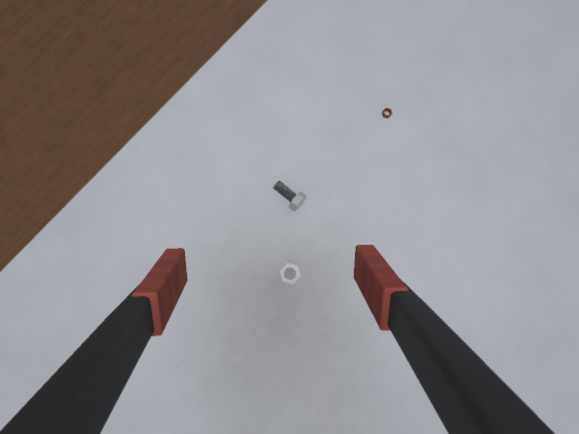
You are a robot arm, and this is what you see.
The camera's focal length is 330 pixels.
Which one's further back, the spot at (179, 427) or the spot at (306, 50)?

As for the spot at (179, 427) and the spot at (306, 50), the farther away is the spot at (306, 50).

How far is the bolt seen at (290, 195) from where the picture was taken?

The bolt seen at (290, 195) sits 0.349 meters from the camera.

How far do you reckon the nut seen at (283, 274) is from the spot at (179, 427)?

The straight-line distance between the nut seen at (283, 274) and the spot at (179, 427) is 0.183 meters.

